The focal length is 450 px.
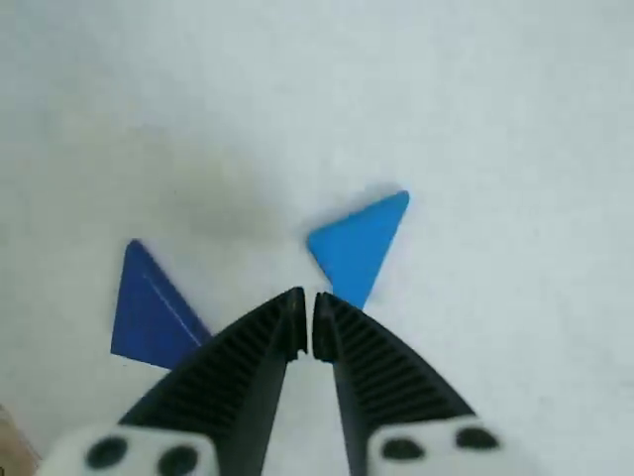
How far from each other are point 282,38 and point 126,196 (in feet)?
0.226

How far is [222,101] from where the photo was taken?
0.124 meters

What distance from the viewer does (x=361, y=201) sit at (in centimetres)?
13.6

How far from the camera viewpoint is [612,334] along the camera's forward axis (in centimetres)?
15.3

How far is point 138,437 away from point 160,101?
0.089 meters

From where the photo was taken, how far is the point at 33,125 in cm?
13.1

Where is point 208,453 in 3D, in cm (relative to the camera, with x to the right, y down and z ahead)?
(-2.0, 3.5, 7.3)

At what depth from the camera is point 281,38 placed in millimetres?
116

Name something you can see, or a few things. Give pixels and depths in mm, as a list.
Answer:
- light blue triangle (358, 243): 138 mm
- dark blue triangle (149, 311): 151 mm

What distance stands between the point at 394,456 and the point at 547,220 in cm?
9.2

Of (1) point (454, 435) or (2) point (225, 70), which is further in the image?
(2) point (225, 70)

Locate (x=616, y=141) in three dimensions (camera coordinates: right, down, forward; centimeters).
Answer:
(7.9, -2.7, 12.3)

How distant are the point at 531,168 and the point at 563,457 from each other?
128 millimetres

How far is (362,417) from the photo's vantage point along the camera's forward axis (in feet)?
0.276

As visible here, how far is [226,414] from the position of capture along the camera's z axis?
85 millimetres

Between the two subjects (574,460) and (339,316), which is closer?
(339,316)

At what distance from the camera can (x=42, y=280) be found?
0.157 m
